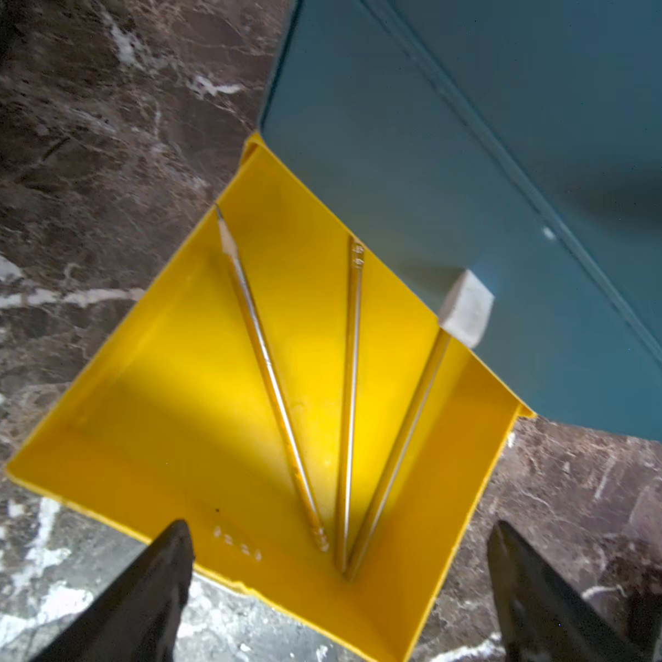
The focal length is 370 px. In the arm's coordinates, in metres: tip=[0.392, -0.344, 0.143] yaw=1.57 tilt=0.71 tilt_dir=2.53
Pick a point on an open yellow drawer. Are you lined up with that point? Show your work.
Open yellow drawer: at (165, 401)
Spot straight below the gripper: (239, 447)
Error right in the image ≈ -0.038 m
Error up in the image ≈ 0.026 m
Image right, in the arm's axes = (cos(yaw), sin(yaw)) = (cos(1.57), sin(1.57)) = (0.001, 1.000)
Image up, in the arm's axes = (-sin(yaw), cos(yaw)) = (-1.000, 0.001)
Move = error right × image right + error up × image up = -0.038 × (0.001, 1.000) + 0.026 × (-1.000, 0.001) = (-0.026, -0.038) m
Target = tip + move = (0.392, -0.344) + (-0.026, -0.038) = (0.366, -0.382) m
Distance to move = √((-0.026)² + (-0.038)²) = 0.046 m
Lined up (within 0.02 m)? 0.046 ≥ 0.02, so no
